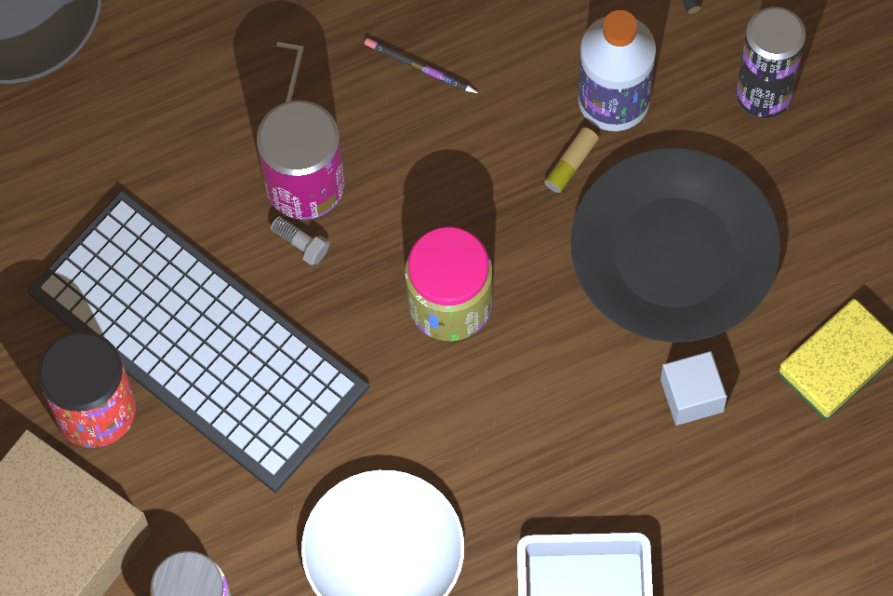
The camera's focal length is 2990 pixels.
Tell me if the point at (823,192) is beyond 5 m from the camera.
=> No
What's the z-distance of the point at (394,107) from the camera (metres)?
=> 2.8
Please tell me the depth of the sponge at (839,358) as seen from the camera. Use metres.
=> 2.7
The jar at (448,283) — depth (metres)?
=> 2.6
